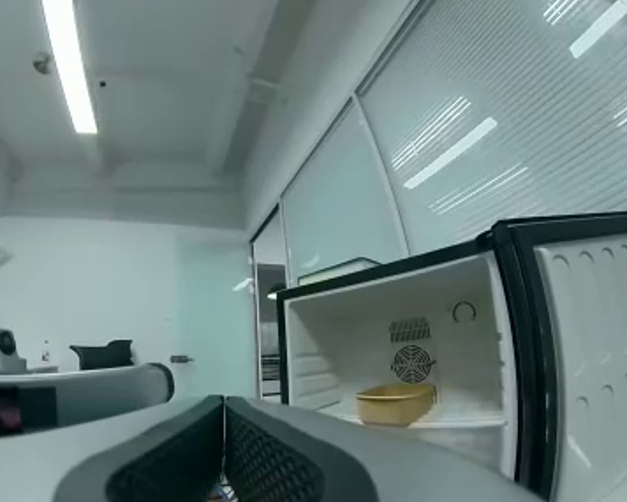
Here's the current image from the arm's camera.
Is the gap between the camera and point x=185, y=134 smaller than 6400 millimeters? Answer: Yes
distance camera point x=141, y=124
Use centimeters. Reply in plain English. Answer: Point x=141, y=124 appears at a camera distance of 228 centimeters.
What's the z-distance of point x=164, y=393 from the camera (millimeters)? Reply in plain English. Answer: In camera coordinates, point x=164, y=393 has a depth of 93 millimeters.
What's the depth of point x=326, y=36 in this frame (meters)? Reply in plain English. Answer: Measured from the camera, point x=326, y=36 is 1.65 meters away.
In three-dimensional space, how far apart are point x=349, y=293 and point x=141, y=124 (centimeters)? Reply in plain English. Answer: The estimated distance from point x=141, y=124 to point x=349, y=293 is 292 centimeters.
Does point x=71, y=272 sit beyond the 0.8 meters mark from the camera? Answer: Yes
